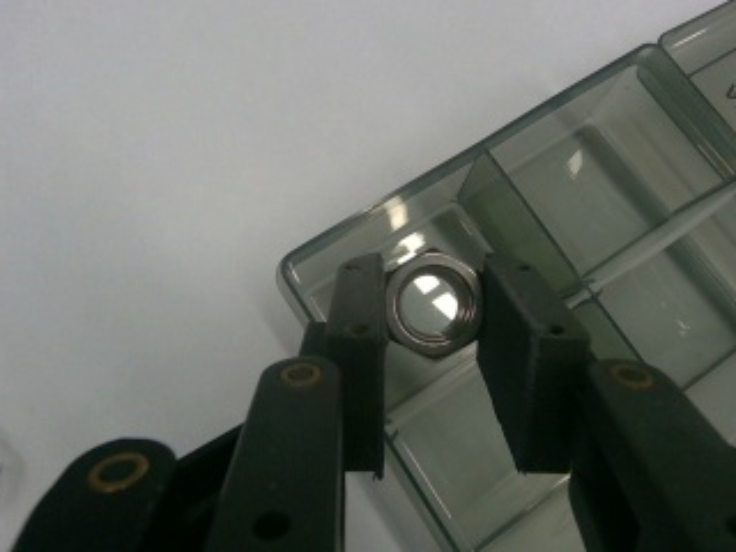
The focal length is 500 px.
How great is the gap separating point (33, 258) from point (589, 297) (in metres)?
0.17

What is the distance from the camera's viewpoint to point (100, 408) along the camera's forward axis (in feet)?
0.52

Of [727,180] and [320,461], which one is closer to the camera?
[320,461]

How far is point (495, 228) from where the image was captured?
158 millimetres

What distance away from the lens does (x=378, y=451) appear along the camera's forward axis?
77 millimetres

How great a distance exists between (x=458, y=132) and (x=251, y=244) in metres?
0.09

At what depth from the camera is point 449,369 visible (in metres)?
0.16

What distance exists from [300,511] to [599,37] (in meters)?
0.21

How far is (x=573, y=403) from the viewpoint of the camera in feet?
0.24

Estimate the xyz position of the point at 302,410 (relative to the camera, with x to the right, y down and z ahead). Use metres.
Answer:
(-0.008, 0.017, 0.064)

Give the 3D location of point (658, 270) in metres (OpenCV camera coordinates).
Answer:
(0.101, -0.002, 0.170)

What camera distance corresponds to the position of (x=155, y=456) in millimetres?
61

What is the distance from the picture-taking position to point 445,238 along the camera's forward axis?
0.558 feet

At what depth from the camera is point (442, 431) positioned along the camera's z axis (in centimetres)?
15.7

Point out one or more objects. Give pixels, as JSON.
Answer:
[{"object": "shiny steel nut", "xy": [431, 304]}, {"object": "clear grey compartment box", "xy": [635, 231]}]

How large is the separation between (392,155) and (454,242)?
0.04 m

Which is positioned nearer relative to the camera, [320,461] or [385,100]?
[320,461]
